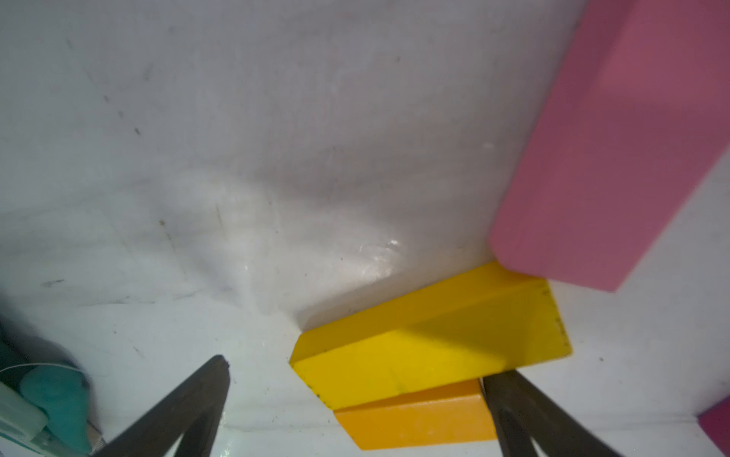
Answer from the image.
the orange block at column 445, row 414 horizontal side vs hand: right
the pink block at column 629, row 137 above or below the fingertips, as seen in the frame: above
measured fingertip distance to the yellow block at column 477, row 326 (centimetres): 5
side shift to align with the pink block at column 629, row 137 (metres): 0.05 right
